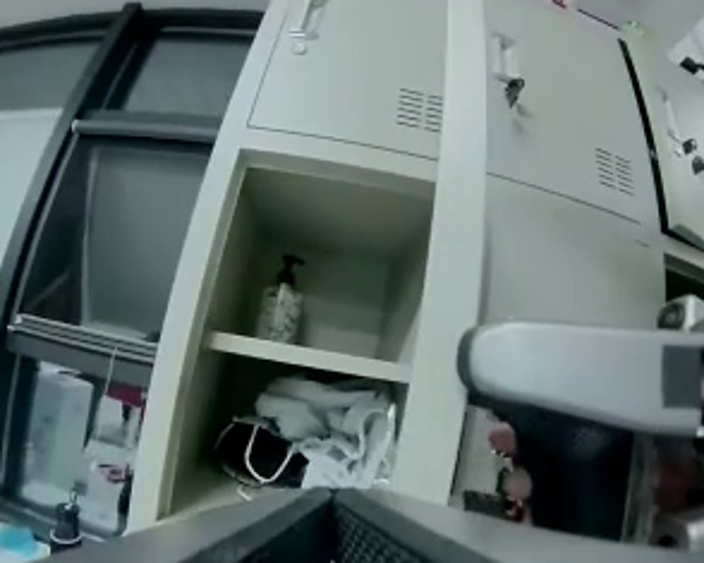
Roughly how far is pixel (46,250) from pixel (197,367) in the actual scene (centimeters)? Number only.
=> 115.2
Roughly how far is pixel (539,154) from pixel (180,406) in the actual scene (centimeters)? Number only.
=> 51.9
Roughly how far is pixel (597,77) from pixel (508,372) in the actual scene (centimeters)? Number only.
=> 64.0
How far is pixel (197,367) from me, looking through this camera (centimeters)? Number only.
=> 36.2
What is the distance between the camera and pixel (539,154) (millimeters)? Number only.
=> 438
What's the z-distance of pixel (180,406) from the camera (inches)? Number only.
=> 12.9
